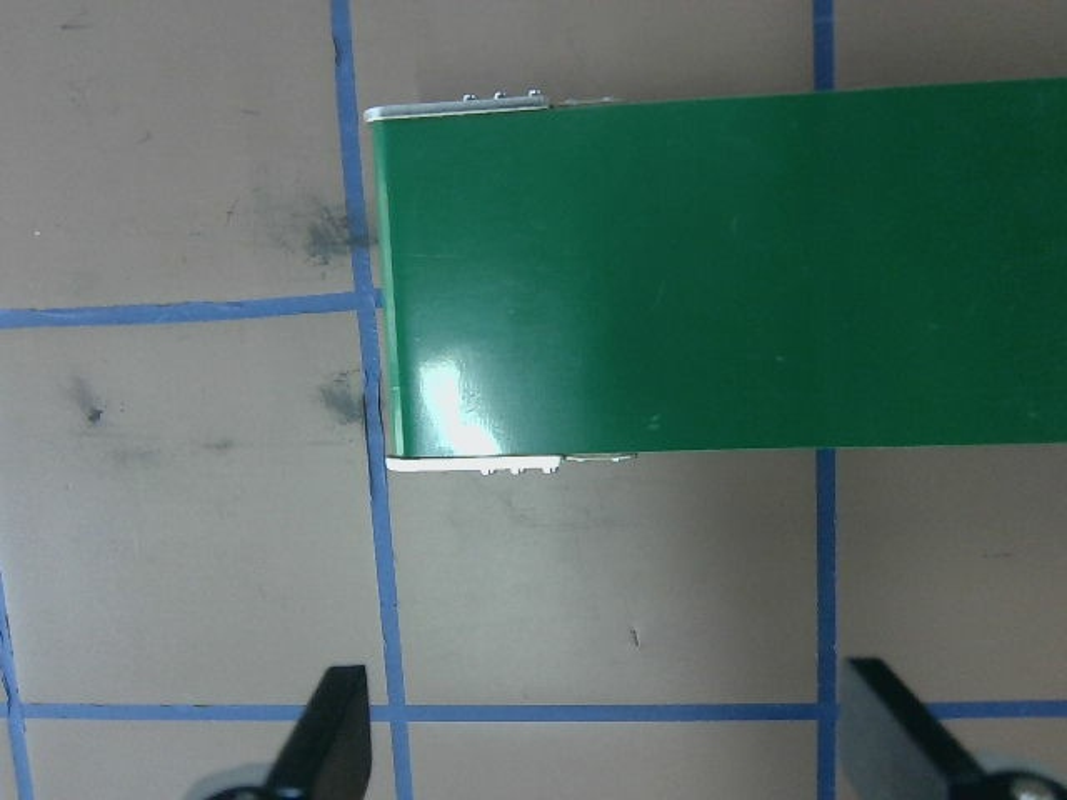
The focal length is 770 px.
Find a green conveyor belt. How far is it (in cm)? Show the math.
Pixel: (717, 269)
Edges: (716, 98), (728, 449)
Size in pixels = √((728 - 716)² + (449 - 98)²) = 351 px
Physical size ≈ 15.0 cm
Depth = focal length × physical size / size in pixels = 770 × 15.0 / 351 = 32.9 cm
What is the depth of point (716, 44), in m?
0.384
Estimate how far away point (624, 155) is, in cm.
33.0
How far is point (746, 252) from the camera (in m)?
0.332
